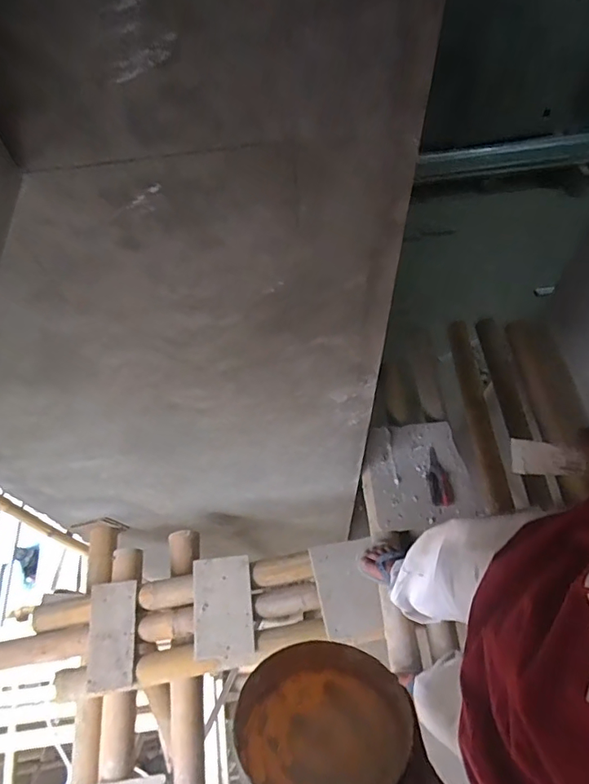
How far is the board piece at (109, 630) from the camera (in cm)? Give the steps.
Opposite edges: (112, 582), (109, 694)
Physical size parallel to the image plane ≈ 29.5 cm
Size in the image = sqrt((112 - 109)^2 + (694 - 582)^2) = 112 px
Focal length ≈ 490 px
Depth = focal length * physical size / size in the image = 490 * 29.5 / 112 = 129.1 cm
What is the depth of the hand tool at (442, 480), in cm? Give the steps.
Opposite edges: (431, 447), (445, 507)
Physical size parallel to the image plane ≈ 18.1 cm
Size in the image = sqrt((445 - 431)^2 + (507 - 447)^2) = 62 px
Depth = focal length * physical size / size in the image = 490 * 18.1 / 62 = 143.0 cm
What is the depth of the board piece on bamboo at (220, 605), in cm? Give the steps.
Opposite edges: (220, 557), (225, 668)
Physical size parallel to the image plane ≈ 29.9 cm
Size in the image = sqrt((225 - 220)^2 + (668 - 557)^2) = 111 px
Depth = focal length * physical size / size in the image = 490 * 29.9 / 111 = 132.0 cm
